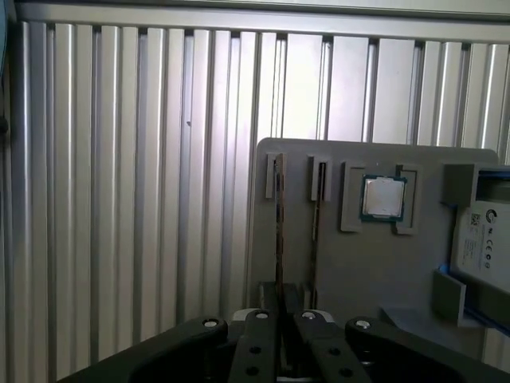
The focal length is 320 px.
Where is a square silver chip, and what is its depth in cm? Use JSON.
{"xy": [383, 195], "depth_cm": 25.7}
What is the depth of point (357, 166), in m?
0.257
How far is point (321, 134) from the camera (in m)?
0.271
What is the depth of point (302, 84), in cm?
26.9
